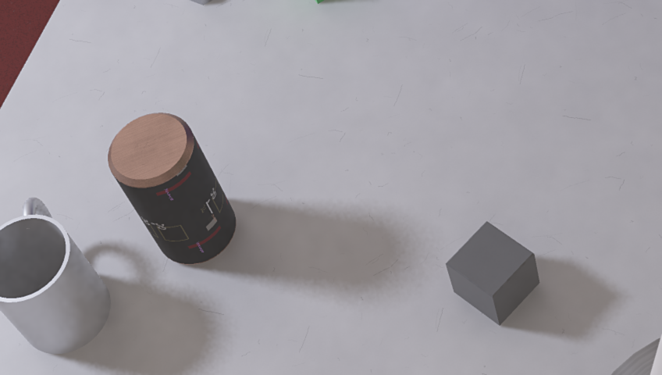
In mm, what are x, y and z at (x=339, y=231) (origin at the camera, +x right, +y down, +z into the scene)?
(7, 35, 1057)

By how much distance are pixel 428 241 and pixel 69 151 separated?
33.3cm

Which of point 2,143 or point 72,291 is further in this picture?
point 2,143

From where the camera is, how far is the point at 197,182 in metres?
1.00

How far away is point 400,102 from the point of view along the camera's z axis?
3.649ft

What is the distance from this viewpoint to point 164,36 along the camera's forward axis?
1.21m

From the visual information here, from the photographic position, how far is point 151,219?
1013 mm

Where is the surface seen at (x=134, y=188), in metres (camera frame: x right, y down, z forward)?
(-0.142, 0.001, 0.977)

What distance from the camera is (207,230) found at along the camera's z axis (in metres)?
1.04

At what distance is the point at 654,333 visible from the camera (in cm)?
95.3

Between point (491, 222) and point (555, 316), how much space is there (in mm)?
95

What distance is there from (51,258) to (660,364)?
21.65 inches

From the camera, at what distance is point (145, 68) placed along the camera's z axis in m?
1.19

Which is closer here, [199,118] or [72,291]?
[72,291]

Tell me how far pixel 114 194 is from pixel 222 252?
11.8cm

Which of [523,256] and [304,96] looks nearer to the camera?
[523,256]

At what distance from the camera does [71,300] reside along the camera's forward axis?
1.01m

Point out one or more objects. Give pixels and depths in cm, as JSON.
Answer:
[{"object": "mug", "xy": [64, 298], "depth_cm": 100.1}]
